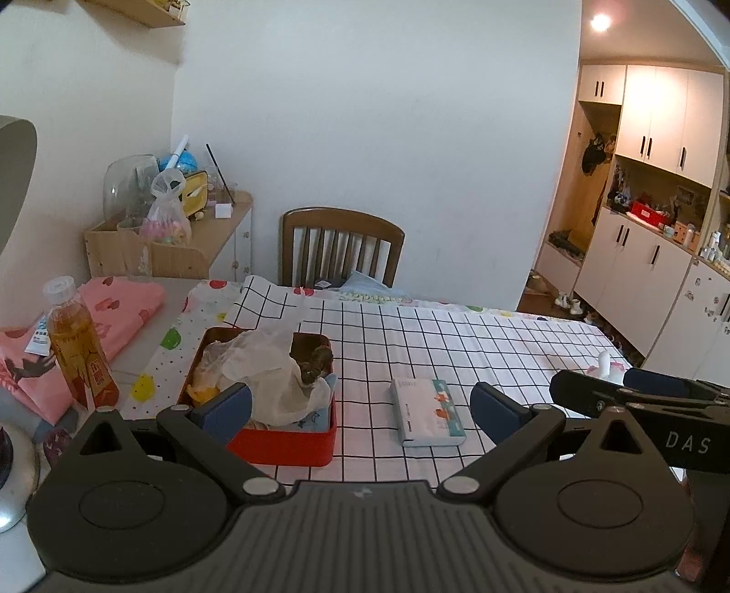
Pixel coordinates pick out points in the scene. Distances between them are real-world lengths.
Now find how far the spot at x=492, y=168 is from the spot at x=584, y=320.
Looks like 193.0 cm.
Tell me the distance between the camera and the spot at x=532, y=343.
I'd estimate 67.0 cm.
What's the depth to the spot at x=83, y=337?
Maybe 30.5 cm.
